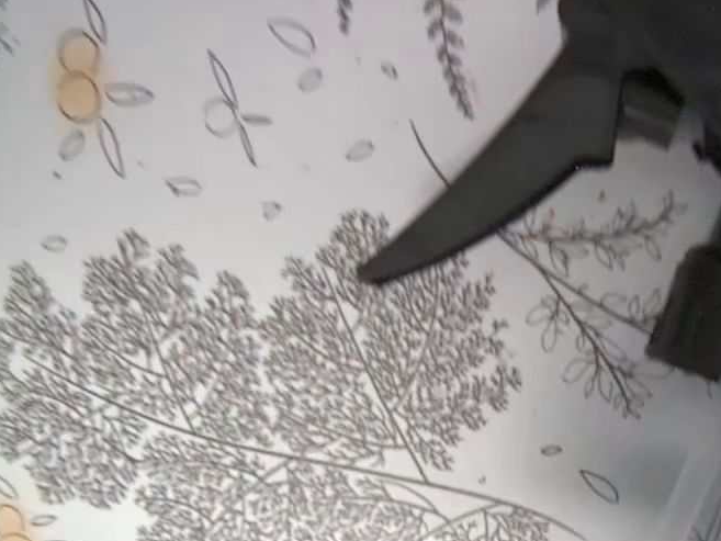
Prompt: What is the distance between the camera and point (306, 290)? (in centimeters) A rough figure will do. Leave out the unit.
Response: 15

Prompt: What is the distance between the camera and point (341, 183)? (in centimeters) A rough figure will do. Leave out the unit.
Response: 15

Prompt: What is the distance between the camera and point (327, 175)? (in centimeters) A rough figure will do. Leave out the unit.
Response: 15

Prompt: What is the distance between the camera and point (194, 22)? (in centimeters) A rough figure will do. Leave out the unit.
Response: 16

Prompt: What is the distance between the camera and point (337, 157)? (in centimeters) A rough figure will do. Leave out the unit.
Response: 15

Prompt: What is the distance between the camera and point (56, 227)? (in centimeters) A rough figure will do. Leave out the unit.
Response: 18

